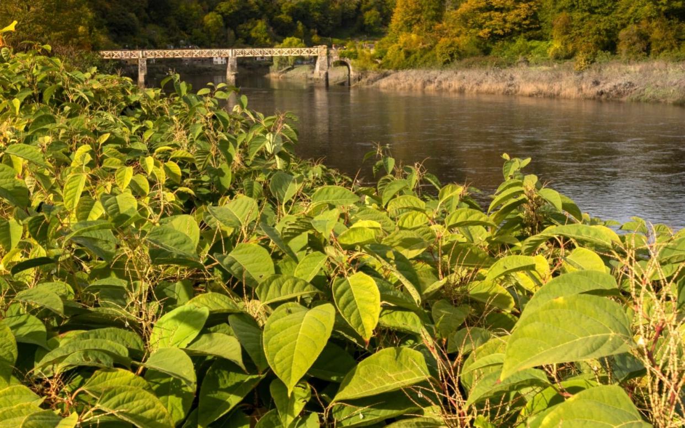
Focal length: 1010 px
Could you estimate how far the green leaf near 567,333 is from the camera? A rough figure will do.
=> 101 cm.
